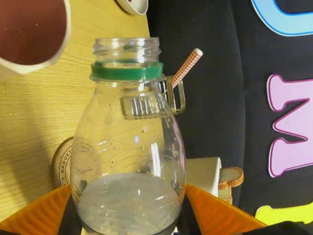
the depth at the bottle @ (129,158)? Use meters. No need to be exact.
0.09 m
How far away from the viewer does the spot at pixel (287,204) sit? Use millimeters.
646 mm
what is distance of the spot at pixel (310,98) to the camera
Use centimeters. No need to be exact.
56 cm
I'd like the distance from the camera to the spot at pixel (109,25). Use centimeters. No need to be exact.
45 cm
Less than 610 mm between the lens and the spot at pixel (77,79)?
yes
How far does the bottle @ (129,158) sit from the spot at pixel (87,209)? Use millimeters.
39 mm
